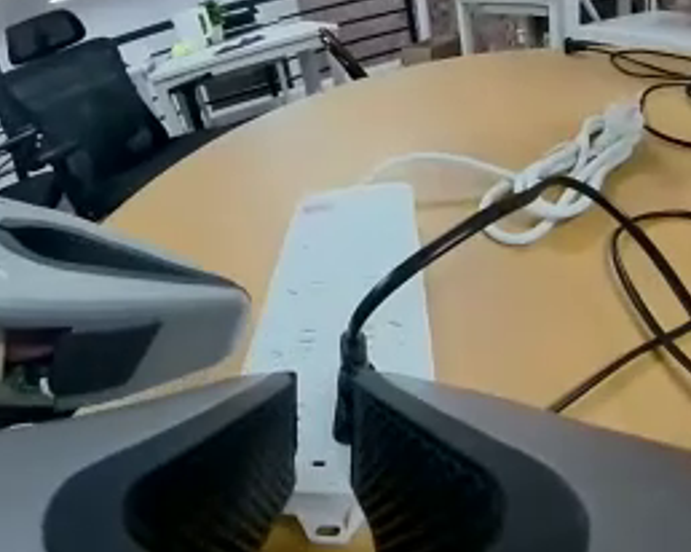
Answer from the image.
Tell me the distance from the viewpoint to the point at (668, 188).
The camera is 10.4 in from the point at (668, 188).
In this picture, how far from the camera is the white power strip at (341, 255)?
Close to 9.7 in.
So how far away from us is the point at (686, 89) in this picture?
The depth is 14.8 in.
Tell me which of the point at (245, 247) and the point at (352, 529) sits nearer to the lens.
The point at (352, 529), it seems.
Distance between the white power strip at (341, 255) and the point at (686, 89) please
19.1 in or so.
dist the point at (437, 191) to the point at (662, 172)?
About 7.6 in.
I want to know how far the point at (328, 271) is from the camera.
Close to 9.3 in.
